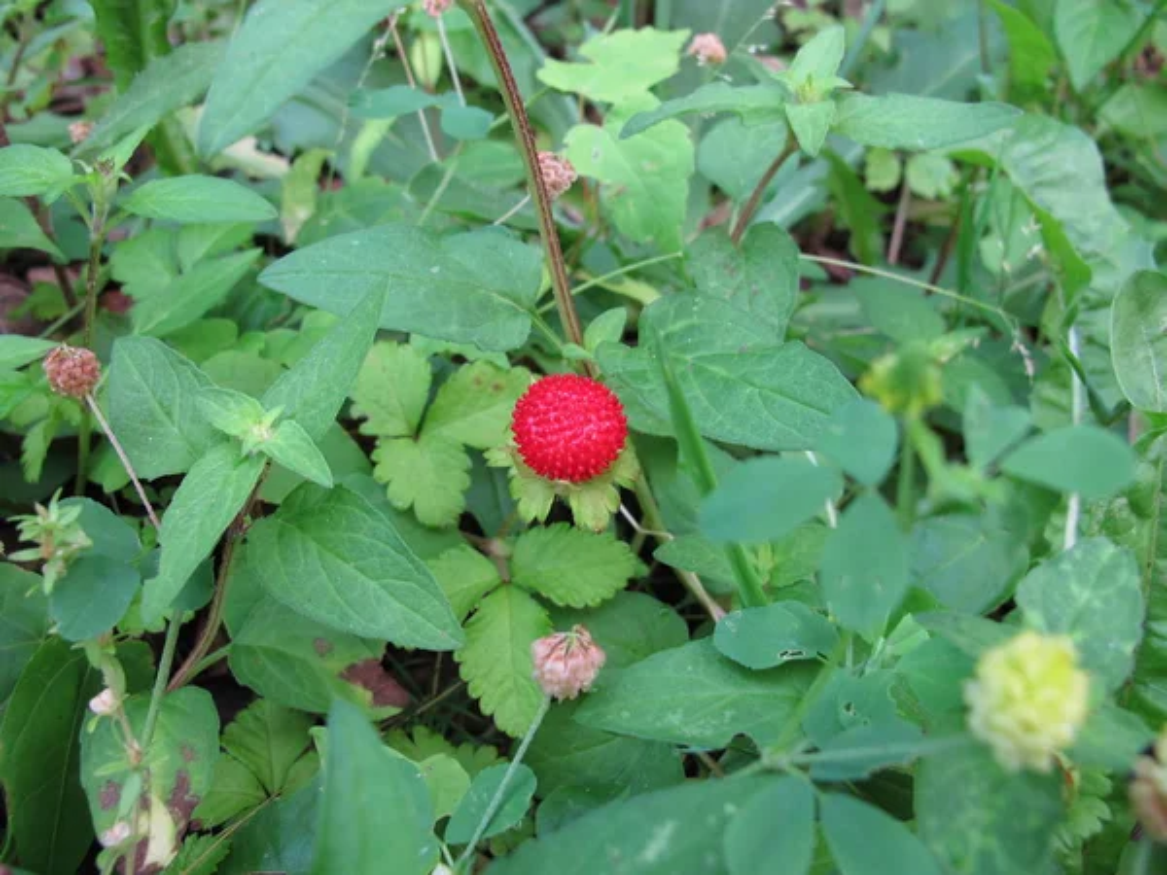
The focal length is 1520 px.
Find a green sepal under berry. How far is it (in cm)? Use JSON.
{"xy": [576, 494], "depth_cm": 17.7}
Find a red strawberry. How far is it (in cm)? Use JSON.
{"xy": [568, 428], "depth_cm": 17.1}
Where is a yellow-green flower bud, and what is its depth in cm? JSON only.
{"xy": [1027, 700], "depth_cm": 11.5}
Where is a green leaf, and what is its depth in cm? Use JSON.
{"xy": [423, 280], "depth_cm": 17.8}
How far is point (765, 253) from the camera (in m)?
0.20
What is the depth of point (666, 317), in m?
0.18
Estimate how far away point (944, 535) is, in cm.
13.4
